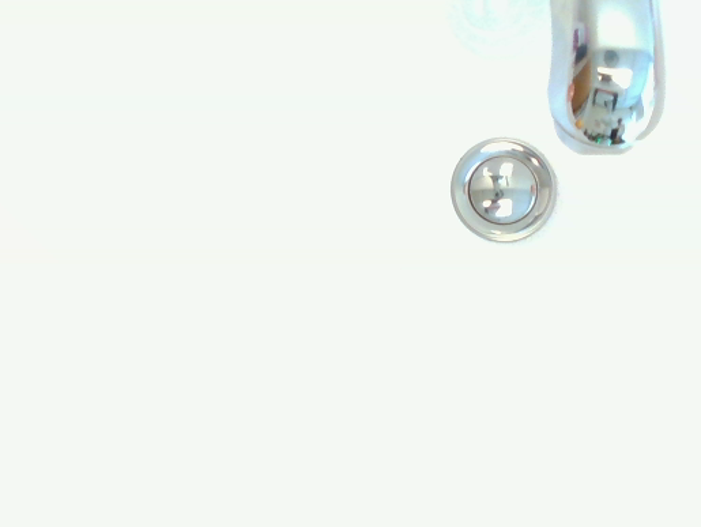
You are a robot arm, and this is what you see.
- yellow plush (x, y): no yellow plush in this image
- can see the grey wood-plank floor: no
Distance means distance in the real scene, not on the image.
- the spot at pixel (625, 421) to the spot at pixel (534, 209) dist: 0.130 m
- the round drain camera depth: 0.474 m
